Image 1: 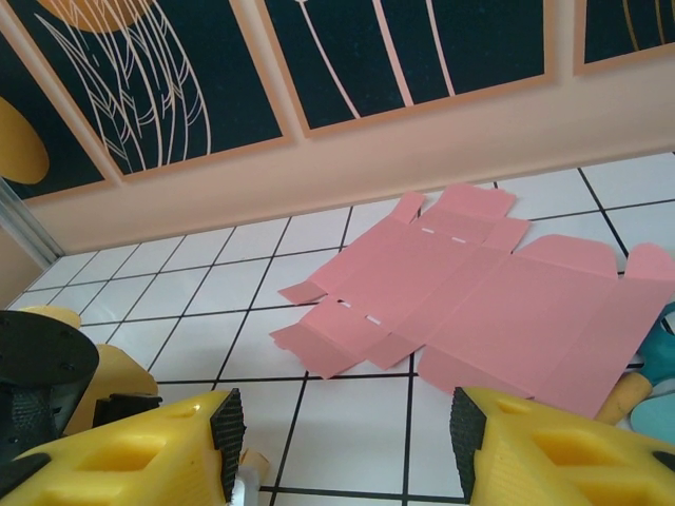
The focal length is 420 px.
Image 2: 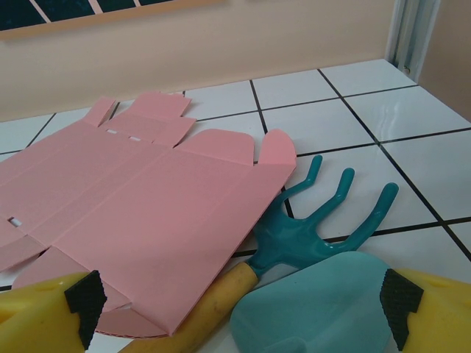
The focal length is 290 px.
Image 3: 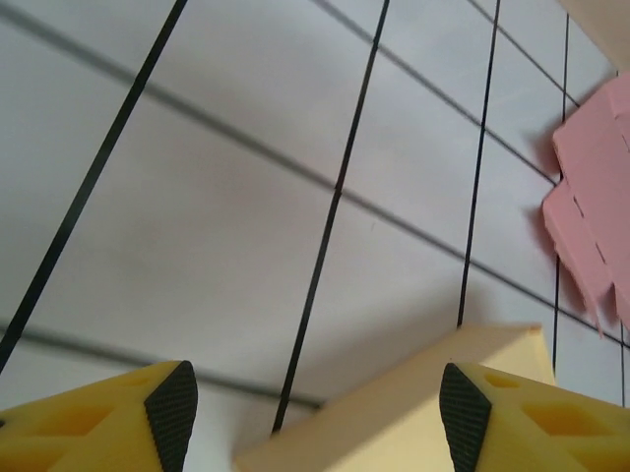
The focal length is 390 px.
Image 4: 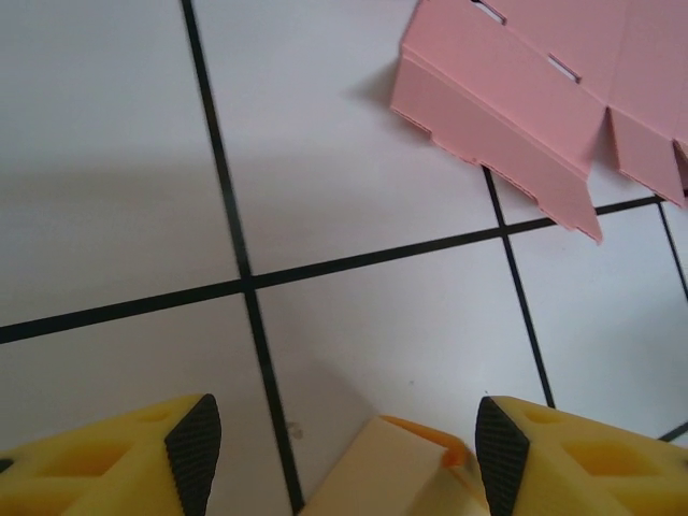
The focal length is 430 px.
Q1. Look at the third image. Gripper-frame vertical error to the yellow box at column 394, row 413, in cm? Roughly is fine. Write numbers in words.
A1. Down: six centimetres.

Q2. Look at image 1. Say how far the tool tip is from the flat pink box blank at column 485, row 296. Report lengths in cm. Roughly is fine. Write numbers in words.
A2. Thirty-three centimetres.

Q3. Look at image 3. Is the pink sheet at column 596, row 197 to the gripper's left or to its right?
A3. Right.

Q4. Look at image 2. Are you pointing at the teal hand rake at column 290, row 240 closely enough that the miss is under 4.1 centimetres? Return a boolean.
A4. False

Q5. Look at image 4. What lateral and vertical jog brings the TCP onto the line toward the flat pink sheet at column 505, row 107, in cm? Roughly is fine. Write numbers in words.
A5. Right: seven centimetres and up: five centimetres.

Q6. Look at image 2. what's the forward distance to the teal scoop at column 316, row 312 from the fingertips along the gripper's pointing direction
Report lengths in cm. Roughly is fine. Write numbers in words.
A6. Four centimetres.

